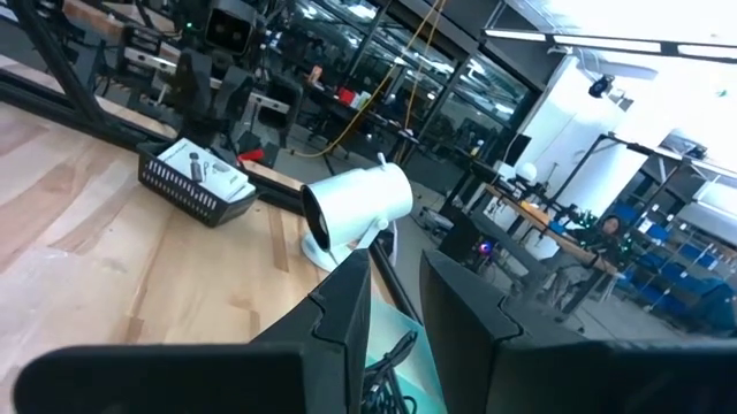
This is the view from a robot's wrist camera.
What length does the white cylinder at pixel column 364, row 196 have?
172 millimeters.
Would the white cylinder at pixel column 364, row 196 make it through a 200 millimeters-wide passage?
Yes.
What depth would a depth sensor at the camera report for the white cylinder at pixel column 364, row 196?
552 millimeters.
